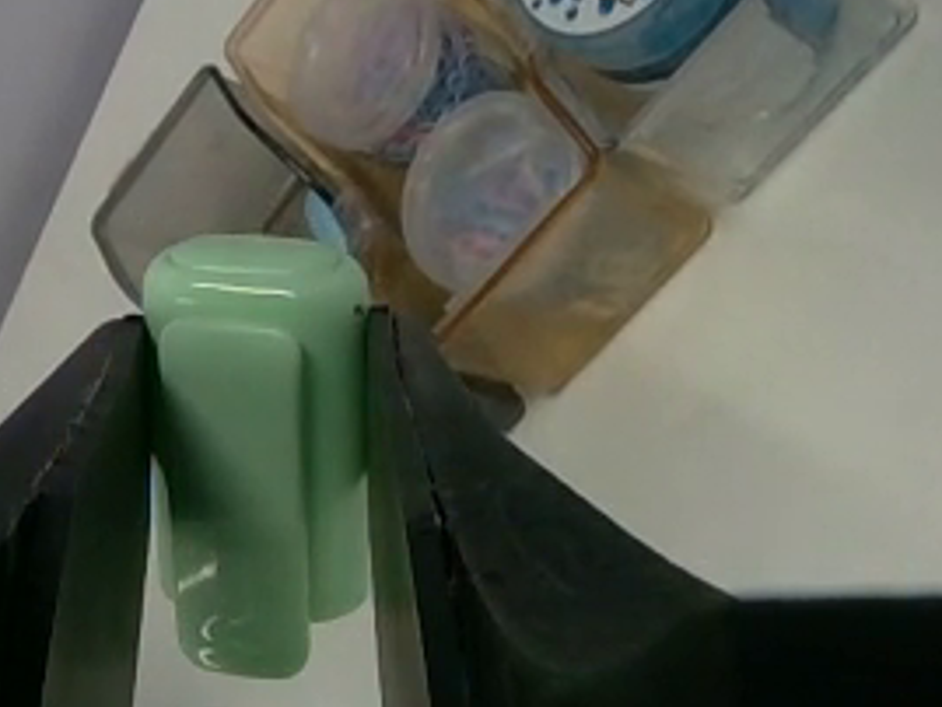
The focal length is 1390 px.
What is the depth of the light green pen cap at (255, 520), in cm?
14.5
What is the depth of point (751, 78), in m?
0.352
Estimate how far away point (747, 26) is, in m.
0.339
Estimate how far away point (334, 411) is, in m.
0.138
